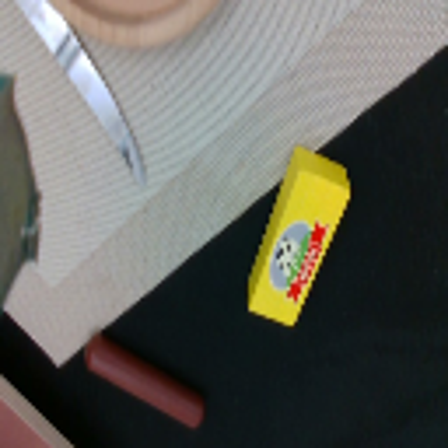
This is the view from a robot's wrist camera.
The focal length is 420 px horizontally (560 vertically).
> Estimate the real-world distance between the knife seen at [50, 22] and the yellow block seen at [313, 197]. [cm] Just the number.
16.5
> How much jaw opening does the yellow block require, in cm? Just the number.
3.7
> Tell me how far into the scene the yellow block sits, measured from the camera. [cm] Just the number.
25.5
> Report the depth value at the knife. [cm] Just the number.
23.4
